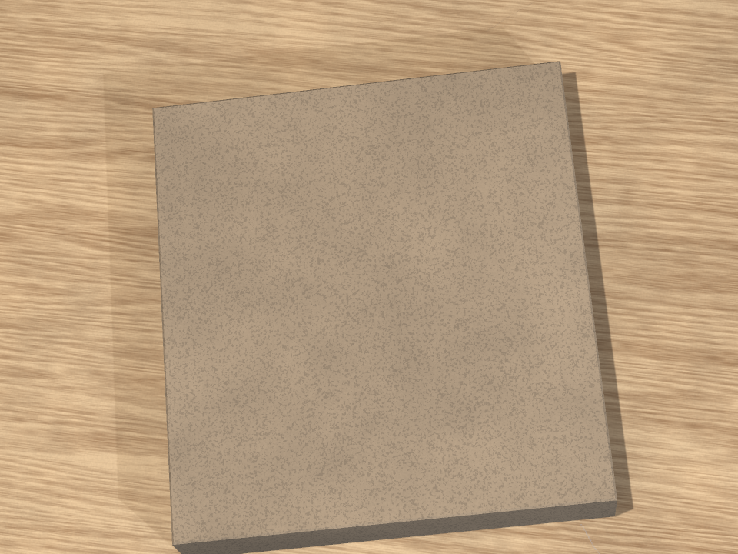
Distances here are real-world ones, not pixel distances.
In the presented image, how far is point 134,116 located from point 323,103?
0.095 meters

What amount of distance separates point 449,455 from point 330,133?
148 millimetres

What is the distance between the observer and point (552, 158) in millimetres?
751

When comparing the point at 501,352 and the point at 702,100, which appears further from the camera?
the point at 702,100

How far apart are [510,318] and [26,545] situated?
0.221m

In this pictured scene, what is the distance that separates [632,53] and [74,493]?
0.307 metres

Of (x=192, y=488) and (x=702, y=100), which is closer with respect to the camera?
(x=192, y=488)

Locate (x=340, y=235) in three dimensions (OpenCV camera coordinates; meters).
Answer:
(-0.012, -0.017, 0.749)

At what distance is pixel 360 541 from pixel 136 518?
0.094 meters

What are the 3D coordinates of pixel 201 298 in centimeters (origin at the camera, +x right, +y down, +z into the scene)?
(-6.9, 0.9, 74.5)

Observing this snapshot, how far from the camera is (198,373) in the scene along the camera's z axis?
0.735 metres

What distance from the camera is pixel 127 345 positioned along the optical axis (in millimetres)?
776

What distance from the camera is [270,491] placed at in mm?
716

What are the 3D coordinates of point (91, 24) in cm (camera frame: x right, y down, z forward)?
(-12.6, -11.5, 82.9)

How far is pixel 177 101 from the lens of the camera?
812 millimetres

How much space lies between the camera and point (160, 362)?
77.2 centimetres

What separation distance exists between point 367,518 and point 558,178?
0.528 feet

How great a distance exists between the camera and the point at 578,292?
0.731 meters

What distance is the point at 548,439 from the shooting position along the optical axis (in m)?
0.712

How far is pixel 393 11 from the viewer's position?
0.816 meters
